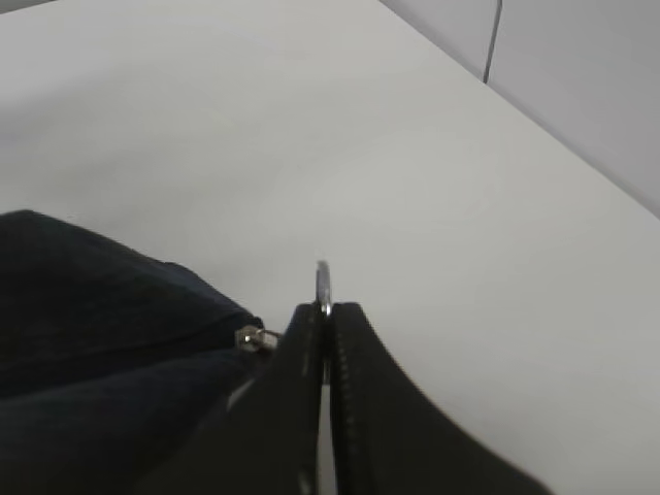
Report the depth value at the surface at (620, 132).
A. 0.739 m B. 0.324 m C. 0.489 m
B
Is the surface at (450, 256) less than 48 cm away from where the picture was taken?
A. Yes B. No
A
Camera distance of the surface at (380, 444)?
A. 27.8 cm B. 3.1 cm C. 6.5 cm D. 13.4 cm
C
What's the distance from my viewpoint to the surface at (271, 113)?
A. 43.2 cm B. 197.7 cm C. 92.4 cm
A
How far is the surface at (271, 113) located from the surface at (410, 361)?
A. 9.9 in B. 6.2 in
A
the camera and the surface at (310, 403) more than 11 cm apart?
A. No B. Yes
A
